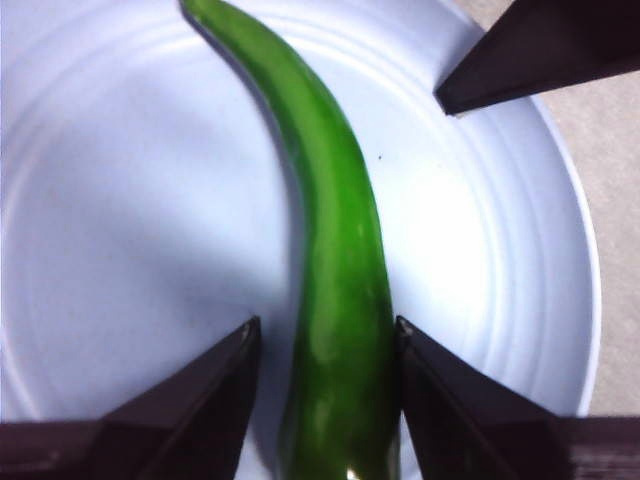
Is the tool tip closer to the plate at pixel (120, 201) or the pepper at pixel (341, 259)?
Answer:
The pepper
